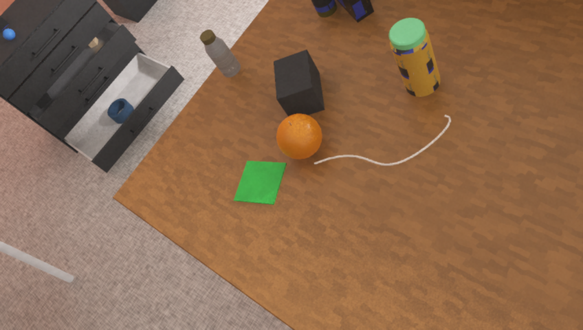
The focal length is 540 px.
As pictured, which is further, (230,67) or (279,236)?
(230,67)

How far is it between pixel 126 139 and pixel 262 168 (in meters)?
1.378

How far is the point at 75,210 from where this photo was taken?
2198 millimetres

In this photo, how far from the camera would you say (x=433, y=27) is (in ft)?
3.354

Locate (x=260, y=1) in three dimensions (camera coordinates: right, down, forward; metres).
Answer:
(-0.135, -0.722, 2.407)

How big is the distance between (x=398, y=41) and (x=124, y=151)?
64.79 inches

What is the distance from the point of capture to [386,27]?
1.070 metres

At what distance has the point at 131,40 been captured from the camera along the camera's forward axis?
225.5 cm

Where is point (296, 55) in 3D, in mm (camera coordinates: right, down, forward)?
(10, -207, 1025)

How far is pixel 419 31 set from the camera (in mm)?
845

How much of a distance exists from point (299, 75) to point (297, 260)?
337 millimetres

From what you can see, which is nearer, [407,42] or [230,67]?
[407,42]

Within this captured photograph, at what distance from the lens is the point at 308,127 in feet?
3.063

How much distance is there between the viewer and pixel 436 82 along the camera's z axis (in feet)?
3.064

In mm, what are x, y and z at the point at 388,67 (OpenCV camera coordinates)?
(181, -183, 1018)

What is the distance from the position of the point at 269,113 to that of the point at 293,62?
11.6 centimetres

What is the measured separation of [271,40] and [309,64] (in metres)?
0.209

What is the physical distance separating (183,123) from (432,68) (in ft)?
1.753

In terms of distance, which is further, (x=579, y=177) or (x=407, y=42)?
(x=407, y=42)

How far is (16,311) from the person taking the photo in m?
2.047

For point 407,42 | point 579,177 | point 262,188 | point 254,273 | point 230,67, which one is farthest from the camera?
point 230,67

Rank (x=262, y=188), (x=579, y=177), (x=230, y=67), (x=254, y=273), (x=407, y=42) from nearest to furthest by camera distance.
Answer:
(x=579, y=177), (x=407, y=42), (x=254, y=273), (x=262, y=188), (x=230, y=67)

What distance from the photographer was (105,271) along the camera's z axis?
1974 millimetres
